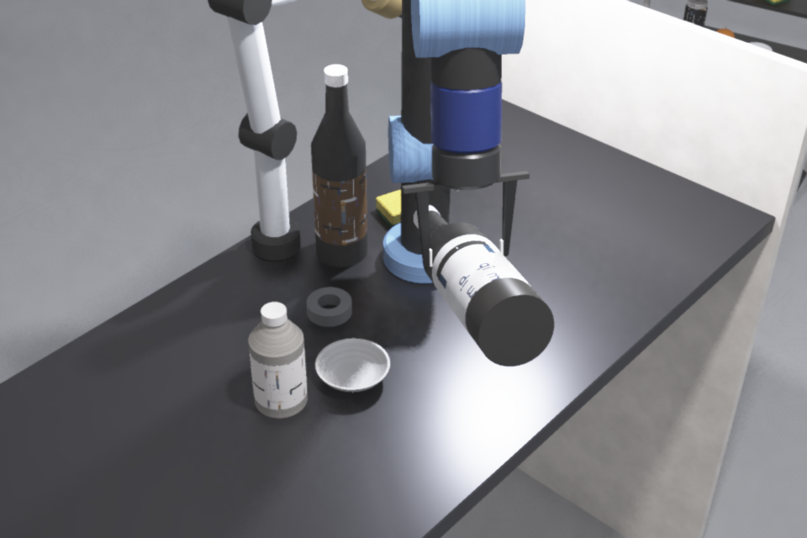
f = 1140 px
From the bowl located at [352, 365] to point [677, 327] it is 0.76 metres.
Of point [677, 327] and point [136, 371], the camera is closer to point [136, 371].
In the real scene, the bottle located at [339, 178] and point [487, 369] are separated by 0.33 metres, point to point.
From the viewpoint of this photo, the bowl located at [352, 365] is 1.50 metres away.
